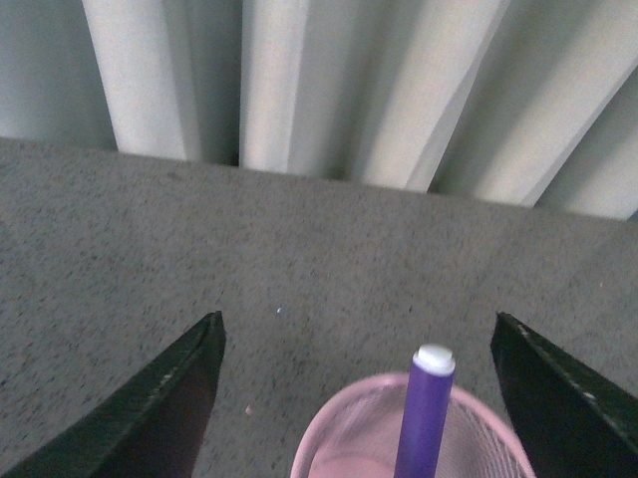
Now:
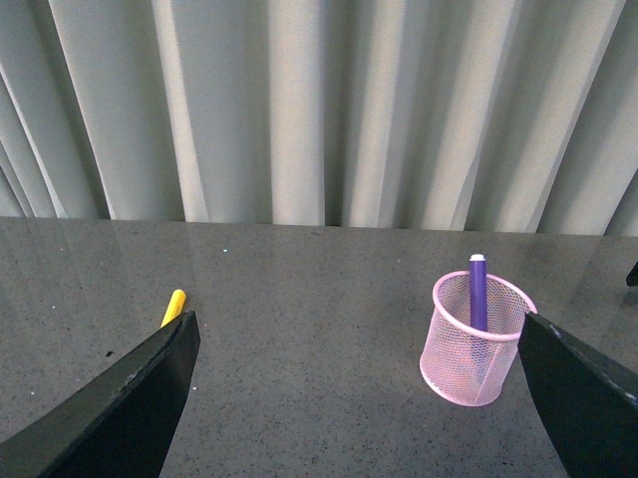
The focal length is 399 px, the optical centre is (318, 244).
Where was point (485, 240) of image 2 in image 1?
[459, 214]
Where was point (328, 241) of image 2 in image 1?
[191, 194]
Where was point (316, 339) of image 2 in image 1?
hidden
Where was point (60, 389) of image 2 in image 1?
out of view
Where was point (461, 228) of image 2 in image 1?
[424, 187]
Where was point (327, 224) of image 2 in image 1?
[209, 158]
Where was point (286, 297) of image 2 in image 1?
[52, 321]
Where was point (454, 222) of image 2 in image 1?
[415, 177]
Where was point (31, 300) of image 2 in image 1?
out of view
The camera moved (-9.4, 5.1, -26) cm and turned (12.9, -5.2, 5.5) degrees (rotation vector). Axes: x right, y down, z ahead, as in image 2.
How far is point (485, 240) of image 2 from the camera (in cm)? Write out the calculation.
Same point in image 1: (459, 214)
Lens distortion: small
With the camera's turn undone = (459, 214) rotated by (-12.9, 5.2, -5.5) degrees = (503, 289)
Parallax in y = 289 - 240 = 49 px
Pixels from centre = 289 - 244 = 45 px
Depth = (focal length * move down - pixels from centre * move ahead) / parallax = (399 * 5.1 - 45 * (-26)) / 49 = (2034.9 - (-1170)) / 49 = 3204.9 / 49 = 65.4 cm
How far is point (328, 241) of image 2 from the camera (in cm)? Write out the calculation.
Same point in image 1: (191, 194)
Lens distortion: small
With the camera's turn undone = (191, 194) rotated by (-12.9, 5.2, -5.5) degrees = (230, 295)
Parallax in x = 230 - 328 = -98 px
Pixels from centre = 230 - 318 = -88 px
Depth = (focal length * move right - pixels from centre * move ahead) / parallax = (399 * (-9.4) - (-88) * (-26)) / (-98) = (-3750.6 - 2288) / (-98) = -6038.6 / (-98) = 61.6 cm
